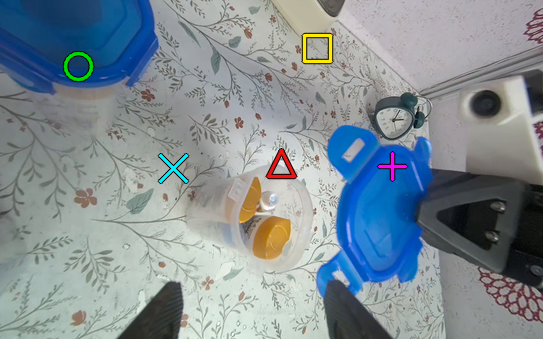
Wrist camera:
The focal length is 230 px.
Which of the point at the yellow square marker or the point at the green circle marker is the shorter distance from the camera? point at the green circle marker
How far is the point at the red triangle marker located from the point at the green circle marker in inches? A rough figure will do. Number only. 11
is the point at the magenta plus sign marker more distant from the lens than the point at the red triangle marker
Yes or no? no
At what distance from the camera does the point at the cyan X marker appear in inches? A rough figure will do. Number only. 11
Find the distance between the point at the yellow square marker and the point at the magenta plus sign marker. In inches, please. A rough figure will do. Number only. 15
